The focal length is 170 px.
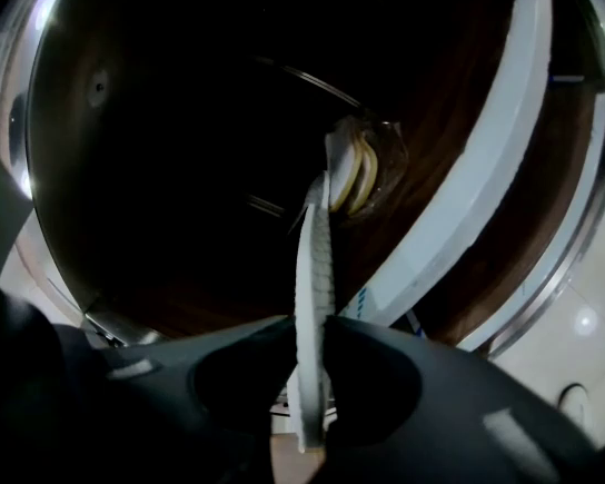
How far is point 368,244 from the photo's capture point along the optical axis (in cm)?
13.7

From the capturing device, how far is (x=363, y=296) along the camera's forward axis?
117mm

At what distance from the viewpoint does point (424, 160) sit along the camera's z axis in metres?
0.097

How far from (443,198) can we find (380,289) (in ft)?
0.230

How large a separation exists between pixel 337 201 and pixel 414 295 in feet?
0.365

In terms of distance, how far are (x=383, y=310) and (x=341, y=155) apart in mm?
182

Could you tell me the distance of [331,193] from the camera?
0.183 m

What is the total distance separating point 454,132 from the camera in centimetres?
7.3

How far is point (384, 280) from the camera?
0.105m

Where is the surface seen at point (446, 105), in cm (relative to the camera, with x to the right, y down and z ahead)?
(10.9, -10.4, 7.9)

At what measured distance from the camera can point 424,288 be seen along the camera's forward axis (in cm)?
9.0

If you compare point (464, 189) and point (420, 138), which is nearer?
point (464, 189)

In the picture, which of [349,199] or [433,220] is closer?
[433,220]

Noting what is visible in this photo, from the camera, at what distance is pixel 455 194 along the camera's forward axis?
7.1 cm

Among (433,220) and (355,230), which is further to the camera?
(355,230)

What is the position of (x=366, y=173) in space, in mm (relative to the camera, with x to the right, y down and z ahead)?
(63, -68, 151)

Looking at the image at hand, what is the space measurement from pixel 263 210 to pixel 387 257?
1.494 ft

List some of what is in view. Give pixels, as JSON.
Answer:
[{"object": "slipper", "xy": [311, 274]}]
